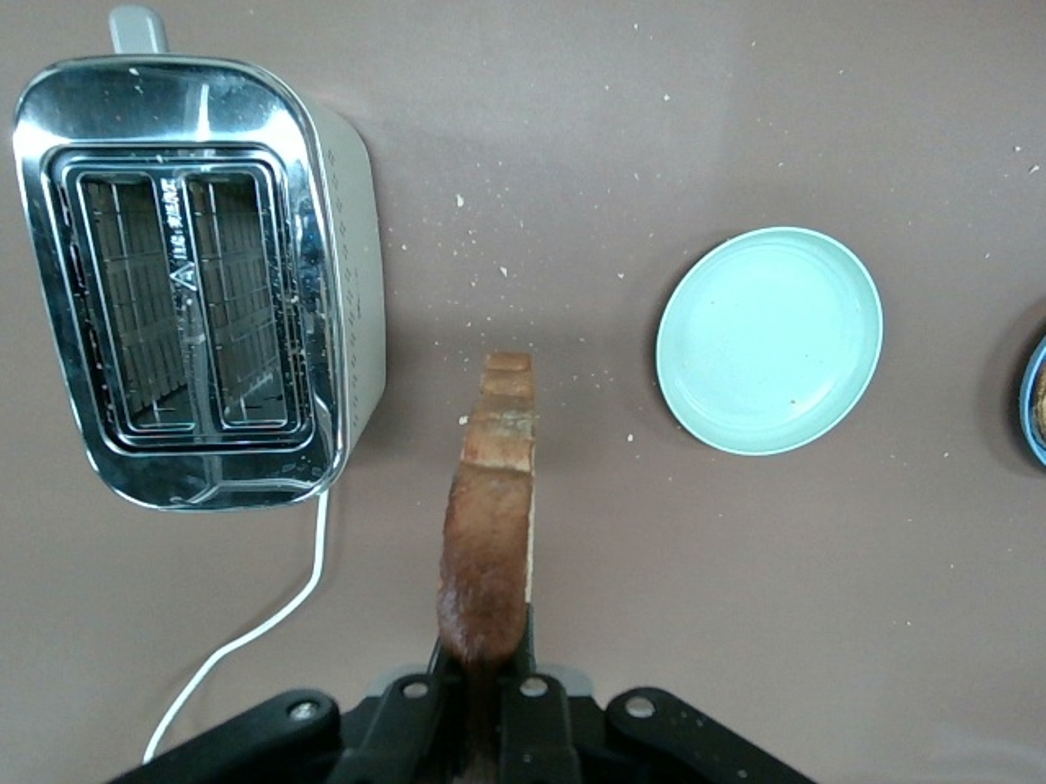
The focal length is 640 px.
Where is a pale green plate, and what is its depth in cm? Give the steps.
Position in the image: (768, 342)
Edge pixels: (656, 341), (881, 341)
Span in the image = 881 - 656 = 225 px
Actual span ≈ 20.0 cm
Distance from the camera = focal length · actual span / span in the image = 640 · 20.0 / 225 = 56.9 cm
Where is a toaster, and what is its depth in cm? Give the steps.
Position in the image: (345, 245)
Edge pixels: (178, 56), (239, 509)
Span in the image = √((239 - 178)² + (509 - 56)²) = 457 px
Actual span ≈ 24.3 cm
Distance from the camera = focal length · actual span / span in the image = 640 · 24.3 / 457 = 34.0 cm
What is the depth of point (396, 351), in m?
0.54
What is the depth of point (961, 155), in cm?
52.5
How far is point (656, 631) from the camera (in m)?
0.64
